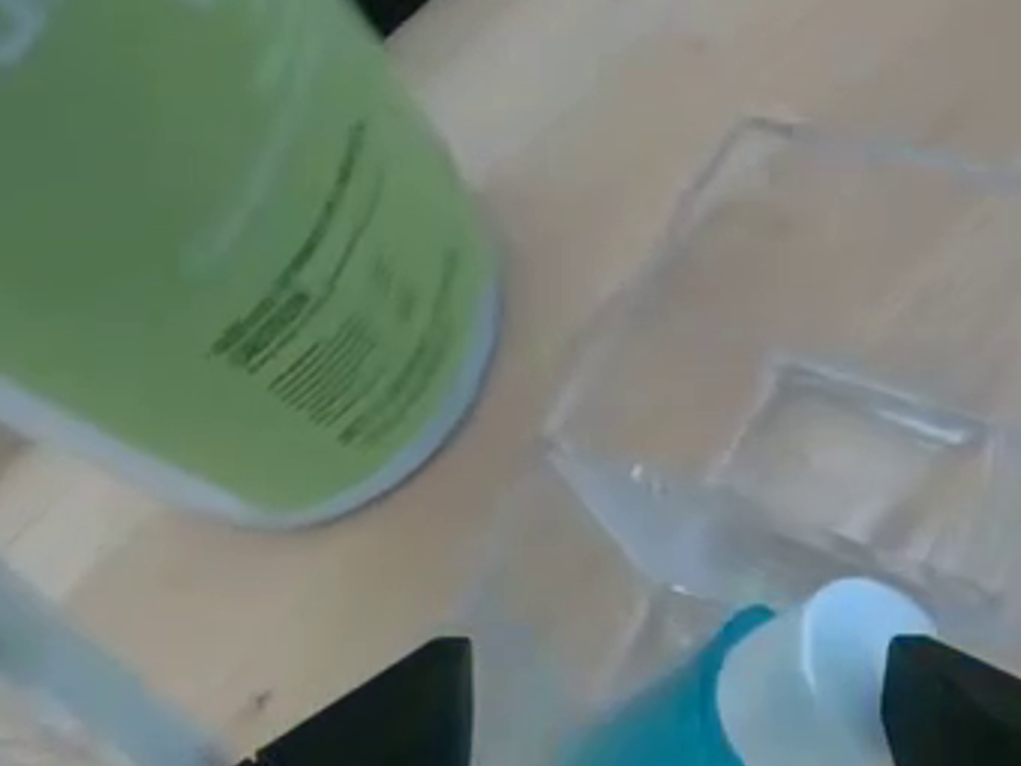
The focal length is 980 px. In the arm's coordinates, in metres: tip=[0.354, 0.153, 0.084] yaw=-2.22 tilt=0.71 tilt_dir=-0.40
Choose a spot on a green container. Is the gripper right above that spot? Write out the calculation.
Green container: at (73, 160)
Where the gripper would land: (693, 692)
Error right in the picture ≈ -0.070 m
Error up in the picture ≈ 0.062 m
Picture right, in the arm's axes = (cos(yaw), sin(yaw)) = (cos(-2.22), sin(-2.22)) = (-0.605, -0.797)
Picture up, in the arm's axes = (-sin(yaw), cos(yaw)) = (0.797, -0.605)
Move = error right * picture right + error up * picture up = -0.070 * (-0.605, -0.797) + 0.062 * (0.797, -0.605) = (0.092, 0.018) m
New position = tip + move = (0.354, 0.153) + (0.092, 0.018) = (0.446, 0.171) m
Distance to move = sqrt(0.092^2 + 0.018^2) = 0.094 m
Lined up (within 0.02 m)? 0.094 >= 0.02, so no
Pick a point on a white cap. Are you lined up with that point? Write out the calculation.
White cap: at (800, 683)
Where the gripper would land: (693, 692)
Error right in the picture ≈ 0.014 m
Error up in the picture ≈ -0.001 m
Picture right, in the arm's axes = (cos(yaw), sin(yaw)) = (cos(-2.22), sin(-2.22)) = (-0.605, -0.797)
Picture up, in the arm's axes = (-sin(yaw), cos(yaw)) = (0.797, -0.605)
Move = error right * picture right + error up * picture up = 0.014 * (-0.605, -0.797) + (-0.001) * (0.797, -0.605) = (-0.009, -0.011) m
New position = tip + move = (0.354, 0.153) + (-0.009, -0.011) = (0.345, 0.142) m
Distance to move = sqrt((-0.009)^2 + (-0.011)^2) = 0.014 m
Lined up (within 0.02 m)? 0.014 < 0.02, so yes
